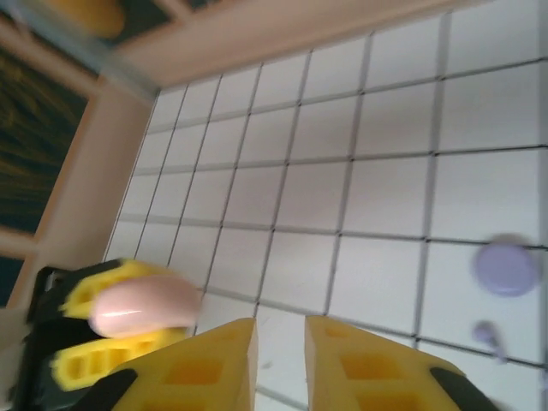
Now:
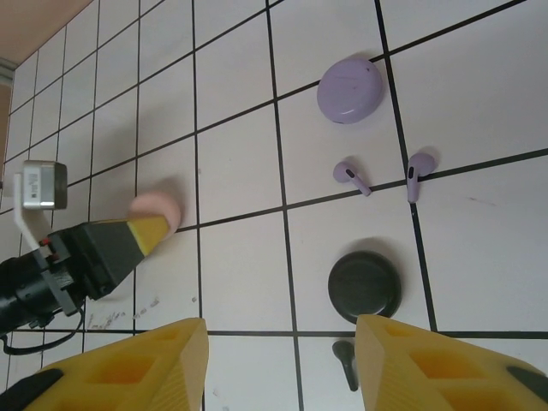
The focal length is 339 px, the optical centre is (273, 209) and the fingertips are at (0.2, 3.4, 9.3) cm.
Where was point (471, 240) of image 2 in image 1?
out of view
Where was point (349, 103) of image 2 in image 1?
[506, 285]
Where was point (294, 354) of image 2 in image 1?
out of view
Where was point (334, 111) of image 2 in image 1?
[491, 285]
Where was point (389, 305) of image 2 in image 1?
out of view
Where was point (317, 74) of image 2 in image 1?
[471, 234]
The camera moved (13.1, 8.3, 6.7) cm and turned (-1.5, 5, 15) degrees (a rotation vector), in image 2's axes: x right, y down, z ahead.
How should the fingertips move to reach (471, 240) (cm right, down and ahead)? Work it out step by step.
In image 1: out of view, so can't triangulate
Depth ≈ 20.6 cm
Right of the camera = (x − centre x) × depth / focal length = (471 − 273) × 20.6 / 339 = 12.0 cm
Down from the camera = (y − centre y) × depth / focal length = (240 − 209) × 20.6 / 339 = 1.9 cm
Offset = (right, down, depth) − fingertips = (12.0, 1.9, 20.6) − (0.2, 3.4, 9.3) = (11.8, -1.5, 11.3) cm
Between the fingers? no
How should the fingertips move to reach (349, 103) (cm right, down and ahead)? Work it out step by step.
In image 1: (506, 285)
Lens distortion: small
Corrected for the turn = (506, 285) rotated by (1.5, -5, -15) degrees = (474, 217)
Parallax in x = 474 − 349 = 125 px
Pixels from centre = 474 − 273 = 201 px
Depth = (focal length × move right − pixels from centre × move ahead) / parallax = (339 × 13.1 − 201 × 6.7) / 125 = (4440.9 − 1346.7) / 125 = 3094.2 / 125 = 24.8 cm
Right of the camera = (x − centre x) × depth / focal length = (349 − 273) × 24.8 / 339 = 5.6 cm
Down from the camera = (y − centre y) × depth / focal length = (103 − 209) × 24.8 / 339 = -7.8 cm
Offset = (right, down, depth) − fingertips = (5.6, -7.8, 24.8) − (0.2, 3.4, 9.3) = (5.4, -11.2, 15.5) cm
Between the fingers? no
